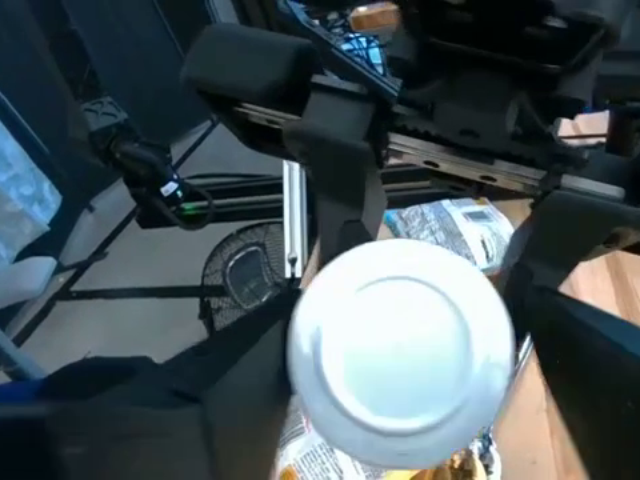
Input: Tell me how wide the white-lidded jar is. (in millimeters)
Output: 44
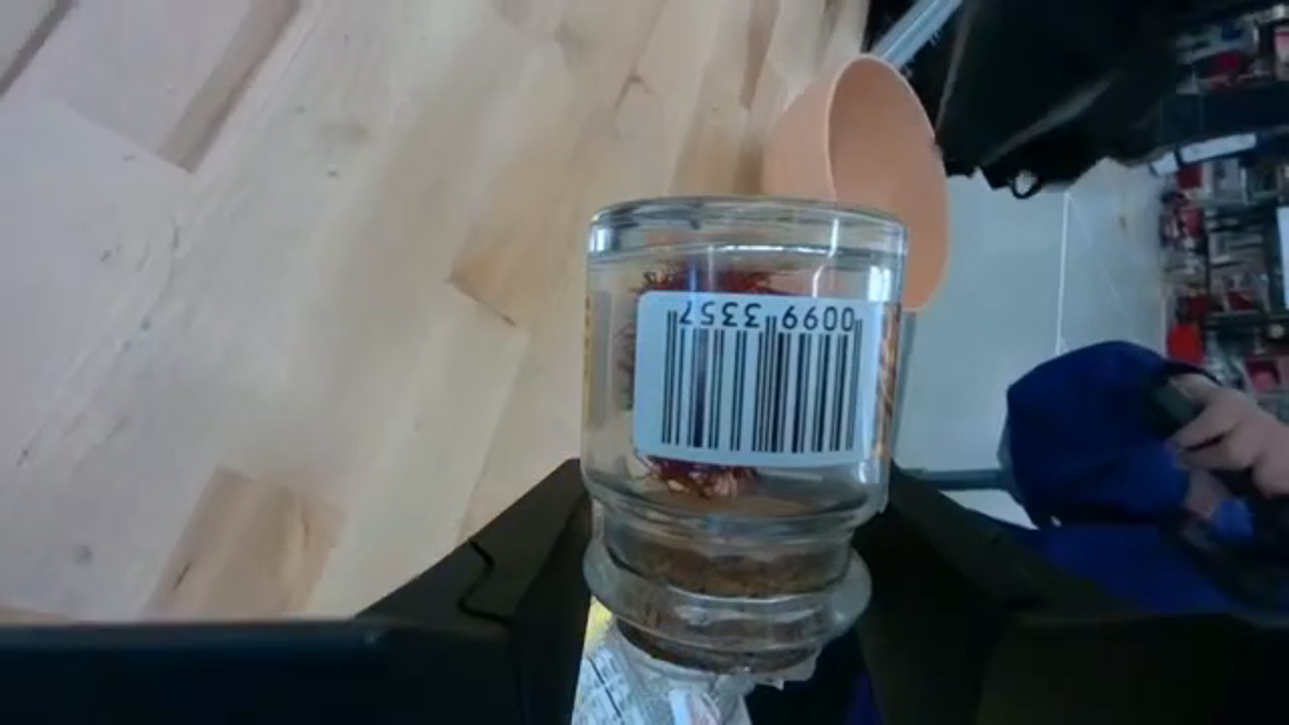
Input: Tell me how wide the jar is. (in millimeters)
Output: 37
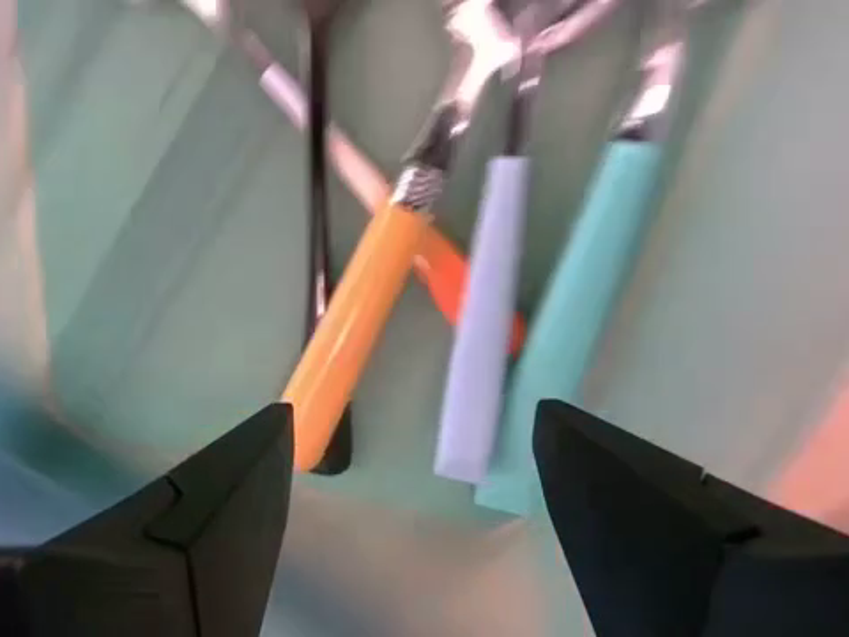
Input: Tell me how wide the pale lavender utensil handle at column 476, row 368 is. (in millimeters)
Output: 12
